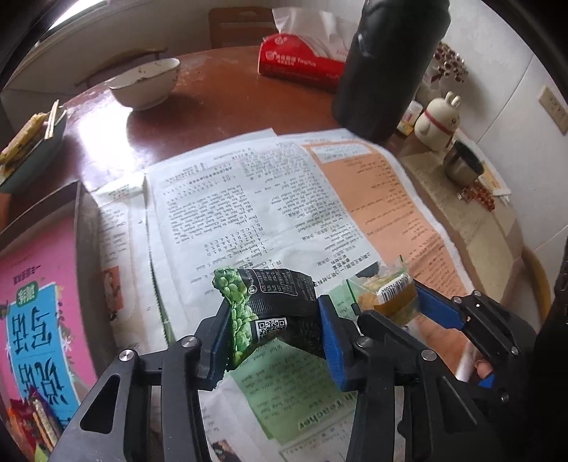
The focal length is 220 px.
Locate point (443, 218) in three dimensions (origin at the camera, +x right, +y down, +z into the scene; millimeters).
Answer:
(207, -31, 219)

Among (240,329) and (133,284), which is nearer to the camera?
(240,329)

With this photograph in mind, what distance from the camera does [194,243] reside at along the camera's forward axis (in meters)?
0.16

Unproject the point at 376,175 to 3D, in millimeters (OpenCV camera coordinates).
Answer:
(107, -74, 217)

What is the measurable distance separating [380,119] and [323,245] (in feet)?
0.64

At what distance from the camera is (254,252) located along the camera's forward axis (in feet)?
0.53

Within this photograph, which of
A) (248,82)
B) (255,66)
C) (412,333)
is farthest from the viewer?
(255,66)

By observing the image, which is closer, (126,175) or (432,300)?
(432,300)

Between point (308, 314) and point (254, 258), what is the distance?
6.9 centimetres

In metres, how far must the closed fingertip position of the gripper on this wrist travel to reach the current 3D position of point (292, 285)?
0.03

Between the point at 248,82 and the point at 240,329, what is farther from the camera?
the point at 248,82

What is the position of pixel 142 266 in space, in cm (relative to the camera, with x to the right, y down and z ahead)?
(-10.4, 1.8, 14.3)

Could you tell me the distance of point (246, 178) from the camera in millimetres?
190

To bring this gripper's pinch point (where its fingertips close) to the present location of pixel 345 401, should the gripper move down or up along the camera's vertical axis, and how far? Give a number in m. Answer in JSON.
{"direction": "down", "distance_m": 0.077}

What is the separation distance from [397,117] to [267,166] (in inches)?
7.70

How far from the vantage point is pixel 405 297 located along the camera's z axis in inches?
4.57

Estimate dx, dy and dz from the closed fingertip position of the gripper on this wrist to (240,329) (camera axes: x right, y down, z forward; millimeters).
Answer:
(-17, 2, -42)

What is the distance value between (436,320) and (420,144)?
31.7cm

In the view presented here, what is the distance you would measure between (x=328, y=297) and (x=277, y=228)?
76 mm

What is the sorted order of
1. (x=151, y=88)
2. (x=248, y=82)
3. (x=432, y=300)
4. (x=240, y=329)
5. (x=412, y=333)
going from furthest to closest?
(x=248, y=82), (x=151, y=88), (x=412, y=333), (x=432, y=300), (x=240, y=329)

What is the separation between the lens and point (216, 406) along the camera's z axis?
0.359 feet

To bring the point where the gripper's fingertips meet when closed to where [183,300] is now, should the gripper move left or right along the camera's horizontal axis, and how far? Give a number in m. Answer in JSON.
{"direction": "left", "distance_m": 0.066}

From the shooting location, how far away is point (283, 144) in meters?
0.22

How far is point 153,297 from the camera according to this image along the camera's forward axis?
0.441ft

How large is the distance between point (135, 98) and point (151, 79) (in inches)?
1.46

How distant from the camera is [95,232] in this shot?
13.9 cm

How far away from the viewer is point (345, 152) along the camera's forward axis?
0.22 m
